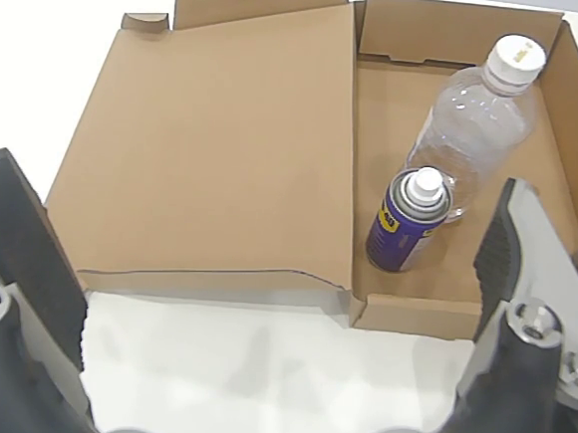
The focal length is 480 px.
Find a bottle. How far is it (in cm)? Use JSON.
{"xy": [482, 114], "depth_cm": 31.4}
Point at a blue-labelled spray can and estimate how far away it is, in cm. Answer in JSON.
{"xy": [416, 202], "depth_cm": 31.9}
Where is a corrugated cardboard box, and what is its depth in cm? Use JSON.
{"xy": [238, 144], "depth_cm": 42.2}
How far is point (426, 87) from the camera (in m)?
0.511
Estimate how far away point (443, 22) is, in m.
0.492
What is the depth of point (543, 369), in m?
0.075
